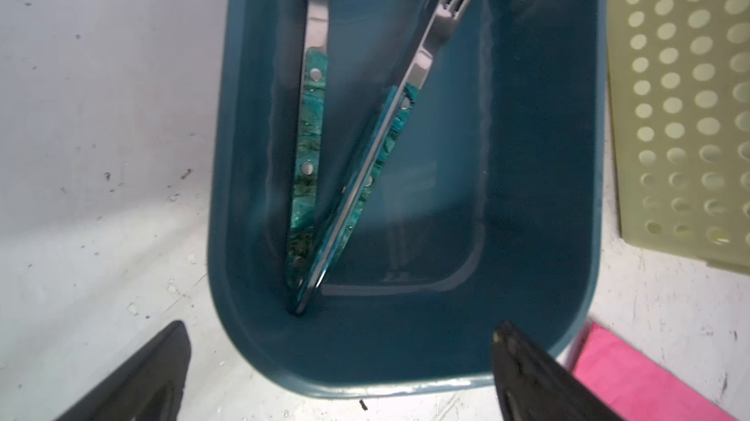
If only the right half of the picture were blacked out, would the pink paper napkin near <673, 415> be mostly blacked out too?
yes
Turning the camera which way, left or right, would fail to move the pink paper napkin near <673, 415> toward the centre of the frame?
left
